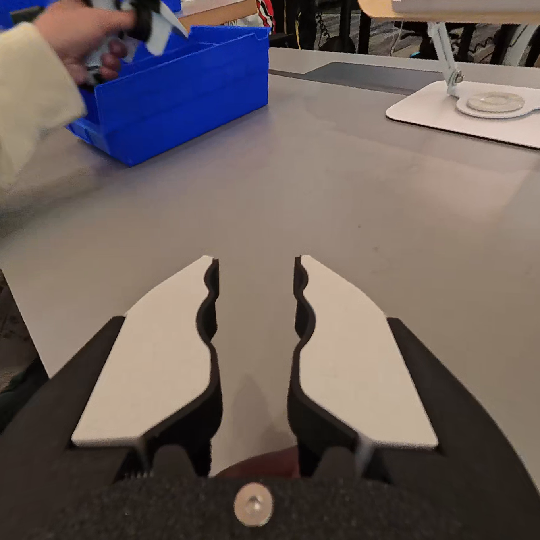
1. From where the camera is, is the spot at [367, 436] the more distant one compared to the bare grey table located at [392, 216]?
No
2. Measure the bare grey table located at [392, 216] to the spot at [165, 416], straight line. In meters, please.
Roughly 0.284 meters.
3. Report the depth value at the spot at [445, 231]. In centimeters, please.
It's roughly 27.9 centimeters from the lens.
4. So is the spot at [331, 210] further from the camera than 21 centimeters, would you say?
Yes
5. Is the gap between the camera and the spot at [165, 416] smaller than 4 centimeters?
No
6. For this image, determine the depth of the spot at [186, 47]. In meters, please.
0.603 meters, roughly.
